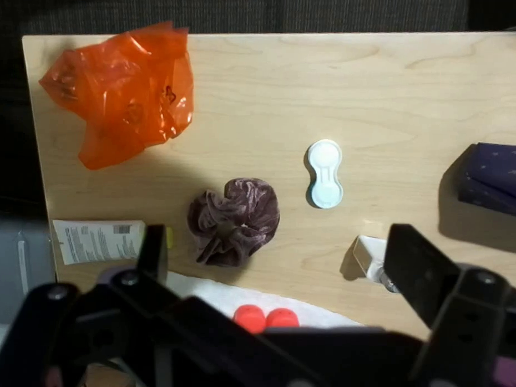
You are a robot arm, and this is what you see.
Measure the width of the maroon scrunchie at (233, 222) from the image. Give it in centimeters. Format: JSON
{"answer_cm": 8.9}

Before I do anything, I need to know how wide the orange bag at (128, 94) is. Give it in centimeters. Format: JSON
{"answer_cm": 12.0}

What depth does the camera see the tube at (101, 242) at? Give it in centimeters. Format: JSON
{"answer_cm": 41.8}

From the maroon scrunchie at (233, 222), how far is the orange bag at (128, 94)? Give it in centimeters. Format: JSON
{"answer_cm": 14.8}

